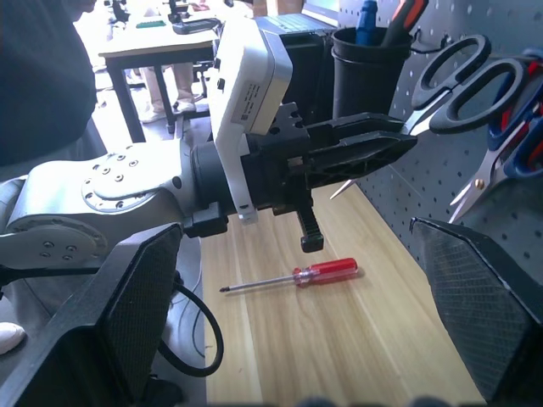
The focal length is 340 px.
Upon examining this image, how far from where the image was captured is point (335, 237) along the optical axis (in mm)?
515

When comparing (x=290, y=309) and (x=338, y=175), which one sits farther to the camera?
(x=290, y=309)

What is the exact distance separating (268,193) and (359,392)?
0.246 metres

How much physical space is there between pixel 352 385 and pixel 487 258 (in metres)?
0.315

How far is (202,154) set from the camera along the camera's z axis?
203 millimetres

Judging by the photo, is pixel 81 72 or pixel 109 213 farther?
pixel 81 72

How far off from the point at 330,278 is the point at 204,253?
19.4 cm

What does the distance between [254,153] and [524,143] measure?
18.9 cm

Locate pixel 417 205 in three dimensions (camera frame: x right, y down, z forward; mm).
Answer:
(203, 4, 449)

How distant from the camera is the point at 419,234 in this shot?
10.4 cm

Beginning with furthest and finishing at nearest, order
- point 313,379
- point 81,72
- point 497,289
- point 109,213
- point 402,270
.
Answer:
point 81,72
point 402,270
point 313,379
point 109,213
point 497,289

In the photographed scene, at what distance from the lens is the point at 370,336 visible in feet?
1.235

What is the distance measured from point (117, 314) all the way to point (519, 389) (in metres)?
0.080

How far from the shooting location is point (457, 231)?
0.084 m

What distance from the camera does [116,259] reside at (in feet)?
0.246

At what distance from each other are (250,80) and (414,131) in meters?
0.129

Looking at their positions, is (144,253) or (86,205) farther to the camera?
(86,205)

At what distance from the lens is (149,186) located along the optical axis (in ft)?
0.618

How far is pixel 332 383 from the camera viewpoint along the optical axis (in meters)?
0.335

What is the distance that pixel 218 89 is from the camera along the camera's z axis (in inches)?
6.37

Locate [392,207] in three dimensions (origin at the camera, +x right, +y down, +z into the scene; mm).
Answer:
(194, 7, 518)

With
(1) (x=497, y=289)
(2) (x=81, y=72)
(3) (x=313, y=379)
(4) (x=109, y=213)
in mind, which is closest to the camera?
(1) (x=497, y=289)

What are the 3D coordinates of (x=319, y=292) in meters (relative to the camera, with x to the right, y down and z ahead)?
(0.067, 0.117, 0.431)
